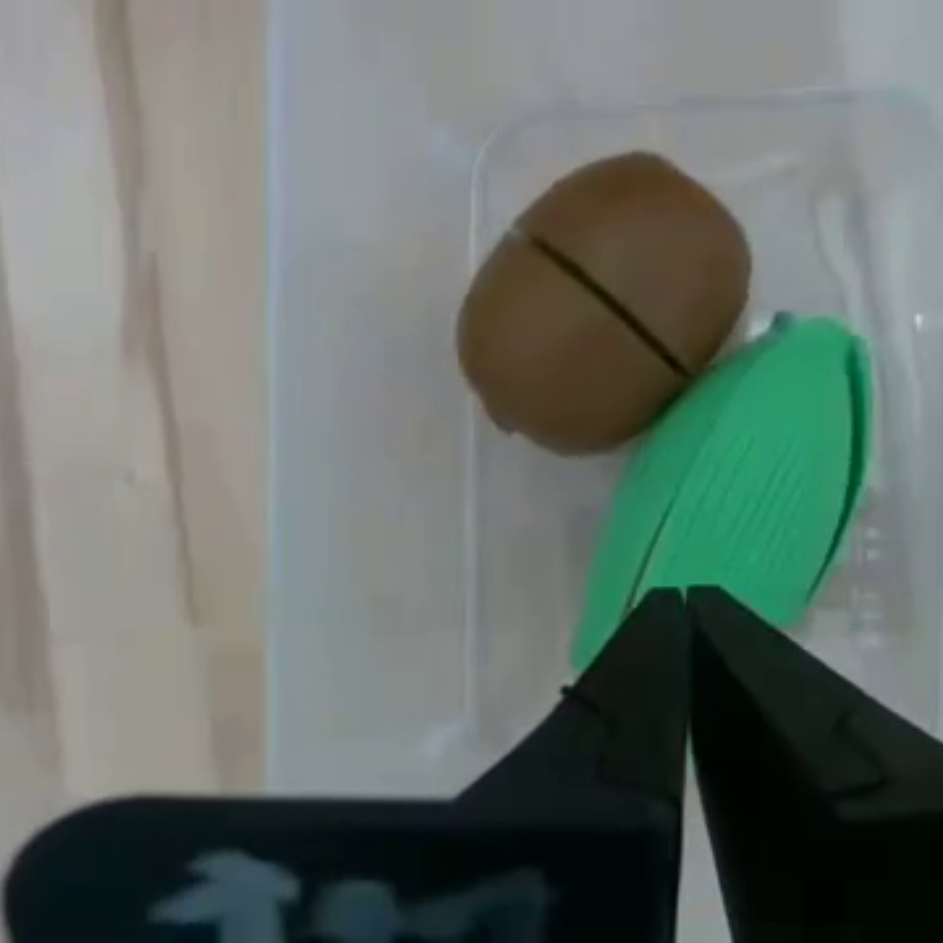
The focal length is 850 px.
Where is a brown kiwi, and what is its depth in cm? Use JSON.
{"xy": [603, 302], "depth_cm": 17.1}
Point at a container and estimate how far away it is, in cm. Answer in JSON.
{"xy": [884, 121], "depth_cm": 20.9}
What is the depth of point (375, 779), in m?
0.229
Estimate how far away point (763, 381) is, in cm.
17.0
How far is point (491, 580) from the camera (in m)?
0.224
